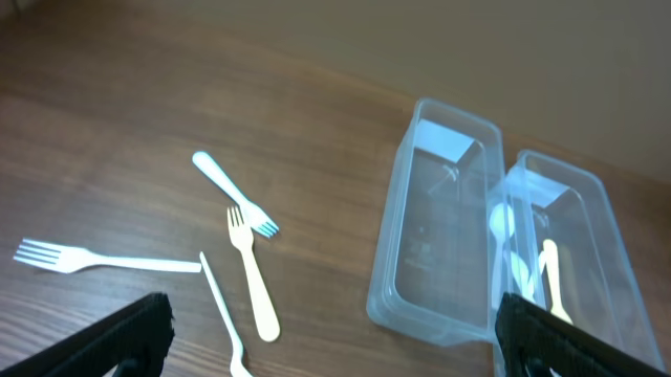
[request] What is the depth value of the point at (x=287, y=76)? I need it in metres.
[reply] The depth is 0.592 m.
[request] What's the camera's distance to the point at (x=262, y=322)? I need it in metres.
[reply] The depth is 0.358 m.
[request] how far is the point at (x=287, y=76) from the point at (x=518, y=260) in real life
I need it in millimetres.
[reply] The distance is about 452 mm.
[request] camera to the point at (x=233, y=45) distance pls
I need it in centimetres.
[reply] Close to 60.5 cm.
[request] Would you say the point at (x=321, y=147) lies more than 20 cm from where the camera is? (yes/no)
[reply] Yes.
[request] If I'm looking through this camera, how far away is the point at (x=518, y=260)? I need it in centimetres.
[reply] Close to 39.1 cm.
